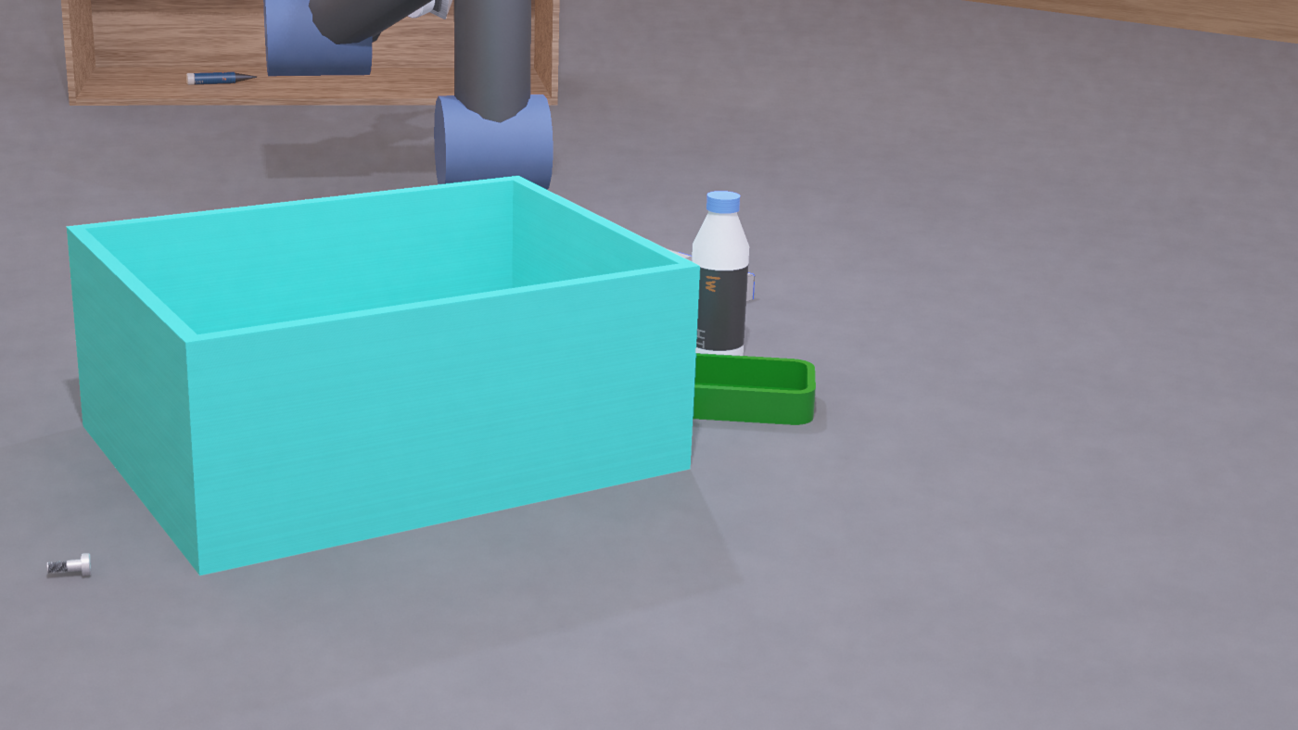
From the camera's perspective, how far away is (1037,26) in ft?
11.62

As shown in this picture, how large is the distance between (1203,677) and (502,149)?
1008 millimetres

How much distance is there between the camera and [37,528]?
1266 millimetres

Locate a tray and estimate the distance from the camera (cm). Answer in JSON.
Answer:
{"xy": [754, 399], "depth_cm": 149.6}

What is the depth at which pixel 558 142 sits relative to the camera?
245.0 cm

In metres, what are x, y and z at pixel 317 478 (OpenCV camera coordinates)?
(-0.232, 0.079, 1.231)

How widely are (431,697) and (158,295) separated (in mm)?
518

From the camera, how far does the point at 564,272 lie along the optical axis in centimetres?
151.5

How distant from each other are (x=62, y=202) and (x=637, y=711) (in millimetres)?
1283

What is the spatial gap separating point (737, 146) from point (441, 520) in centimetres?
126.9

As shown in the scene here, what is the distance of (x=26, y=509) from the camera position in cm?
129.5

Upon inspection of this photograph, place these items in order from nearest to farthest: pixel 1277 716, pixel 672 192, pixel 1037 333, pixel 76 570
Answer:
pixel 1277 716 < pixel 76 570 < pixel 1037 333 < pixel 672 192

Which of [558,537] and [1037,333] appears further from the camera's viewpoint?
[1037,333]

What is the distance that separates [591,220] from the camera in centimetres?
145.9

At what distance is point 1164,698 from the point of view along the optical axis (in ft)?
3.60

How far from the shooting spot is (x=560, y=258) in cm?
151.6

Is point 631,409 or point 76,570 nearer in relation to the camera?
point 76,570

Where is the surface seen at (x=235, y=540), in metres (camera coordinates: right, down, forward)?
(-0.285, 0.121, 1.213)
